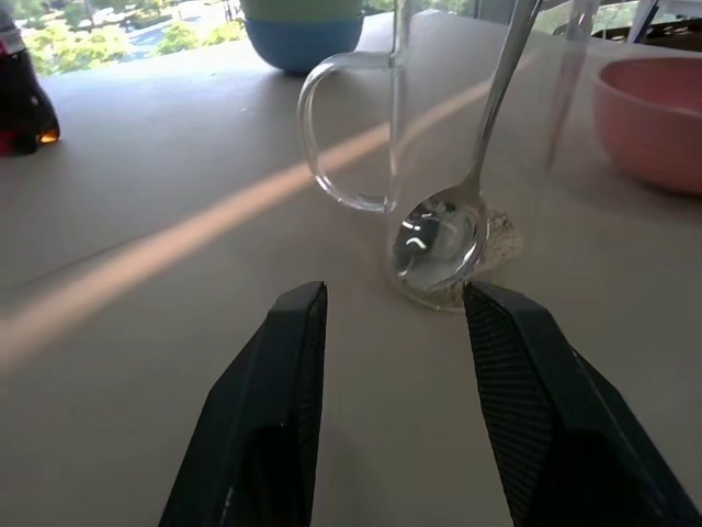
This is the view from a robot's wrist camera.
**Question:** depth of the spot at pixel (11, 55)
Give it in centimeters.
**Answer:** 26.5 cm

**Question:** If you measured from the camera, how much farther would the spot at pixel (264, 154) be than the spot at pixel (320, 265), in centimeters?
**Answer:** 9.1 cm

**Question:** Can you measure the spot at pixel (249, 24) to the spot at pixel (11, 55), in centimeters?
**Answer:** 21.7 cm

